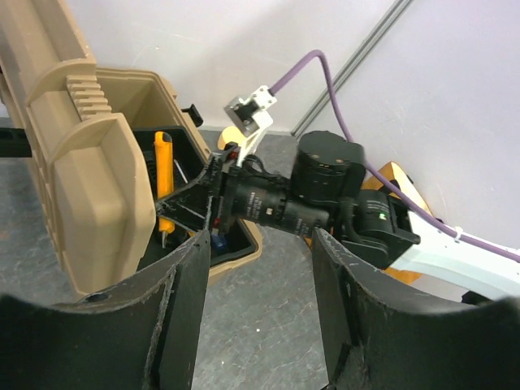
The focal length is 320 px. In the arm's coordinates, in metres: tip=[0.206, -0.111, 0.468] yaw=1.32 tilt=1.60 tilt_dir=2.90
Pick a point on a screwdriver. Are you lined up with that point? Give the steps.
Screwdriver: at (163, 144)
Where the gripper would land if lowered vertically: below the picture
Error right in the picture ≈ -0.046 m
Error up in the picture ≈ 0.212 m
Picture right, in the arm's axes = (cos(yaw), sin(yaw)) = (cos(1.32), sin(1.32)) = (0.248, 0.969)
Picture up, in the arm's axes = (-sin(yaw), cos(yaw)) = (-0.969, 0.248)
Move = error right · picture right + error up · picture up = -0.046 · (0.248, 0.969) + 0.212 · (-0.969, 0.248) = (-0.217, 0.008) m
New position = tip + move = (0.206, -0.111) + (-0.217, 0.008) = (-0.011, -0.103) m
Distance to move = √((-0.217)² + 0.008²) = 0.217 m
Lined up (within 0.02 m)? 0.217 ≥ 0.02, so no
